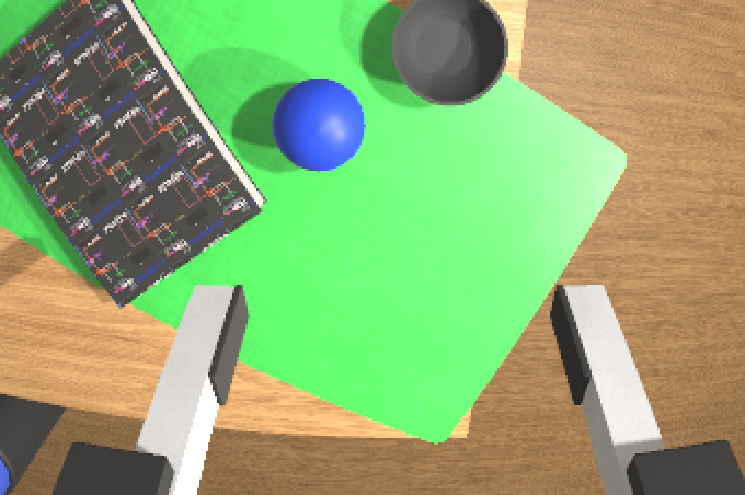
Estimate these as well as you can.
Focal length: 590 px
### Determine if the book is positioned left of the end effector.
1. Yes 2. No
1

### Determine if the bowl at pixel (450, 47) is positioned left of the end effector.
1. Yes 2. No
2

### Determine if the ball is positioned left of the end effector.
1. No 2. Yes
2

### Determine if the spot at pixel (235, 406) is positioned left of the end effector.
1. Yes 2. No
1

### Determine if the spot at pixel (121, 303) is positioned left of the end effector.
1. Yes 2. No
1

